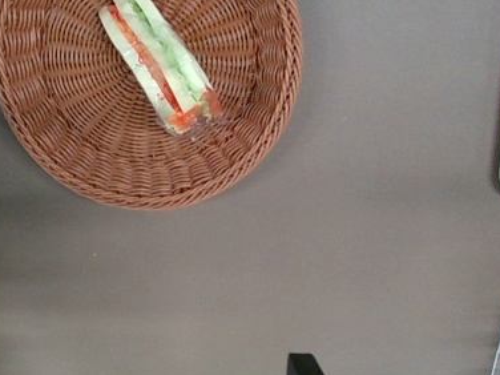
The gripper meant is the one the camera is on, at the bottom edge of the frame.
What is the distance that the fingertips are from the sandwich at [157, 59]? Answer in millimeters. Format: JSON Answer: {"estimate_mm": 324}
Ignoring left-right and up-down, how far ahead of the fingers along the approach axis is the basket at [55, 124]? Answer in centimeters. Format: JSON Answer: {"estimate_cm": 38.9}
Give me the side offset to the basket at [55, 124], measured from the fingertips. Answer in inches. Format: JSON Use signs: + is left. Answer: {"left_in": 4.5}
